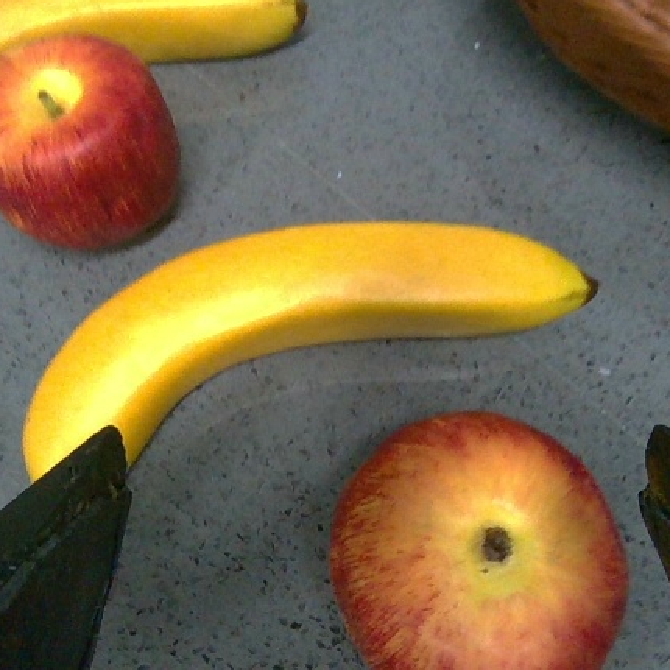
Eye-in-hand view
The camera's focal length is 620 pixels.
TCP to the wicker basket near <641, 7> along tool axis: 15.6 centimetres
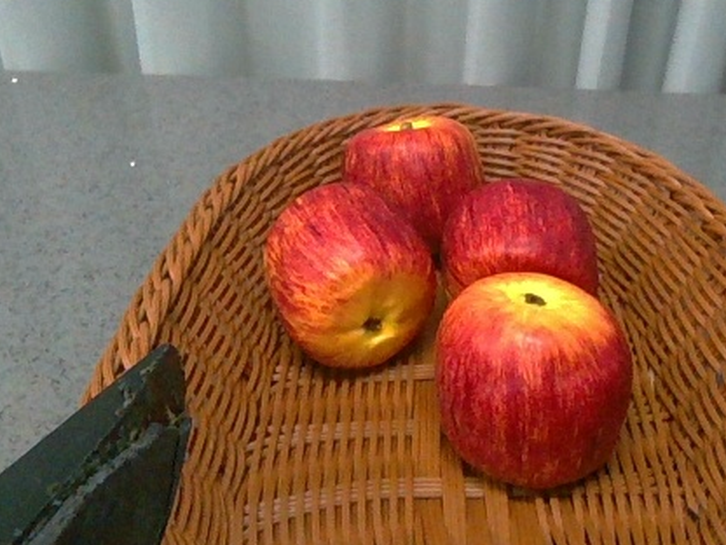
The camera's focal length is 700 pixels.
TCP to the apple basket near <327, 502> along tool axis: 8.0 centimetres
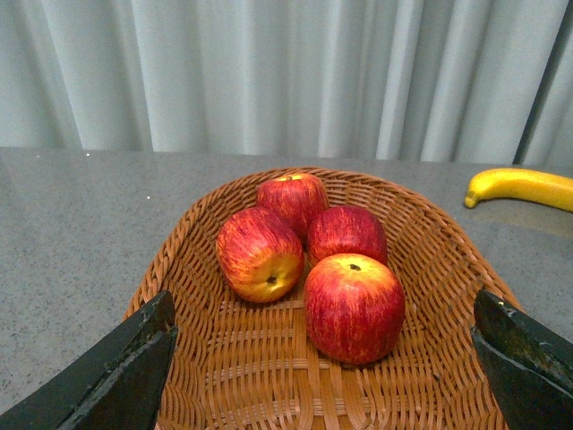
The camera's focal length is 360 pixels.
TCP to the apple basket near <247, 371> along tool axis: 8.0 centimetres
